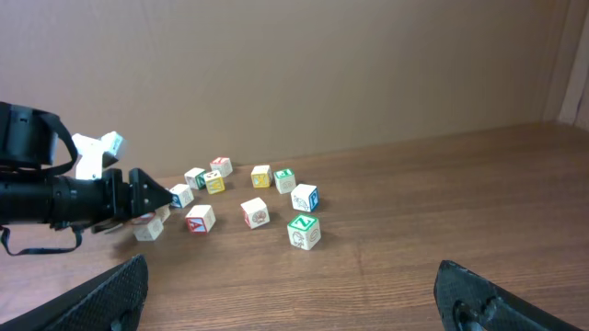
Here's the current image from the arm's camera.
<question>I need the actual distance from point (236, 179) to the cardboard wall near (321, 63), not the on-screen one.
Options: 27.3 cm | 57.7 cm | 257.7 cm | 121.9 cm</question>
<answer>27.3 cm</answer>
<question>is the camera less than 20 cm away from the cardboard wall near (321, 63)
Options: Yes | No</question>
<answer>No</answer>
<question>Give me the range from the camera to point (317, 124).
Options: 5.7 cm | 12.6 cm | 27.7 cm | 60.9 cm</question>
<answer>60.9 cm</answer>
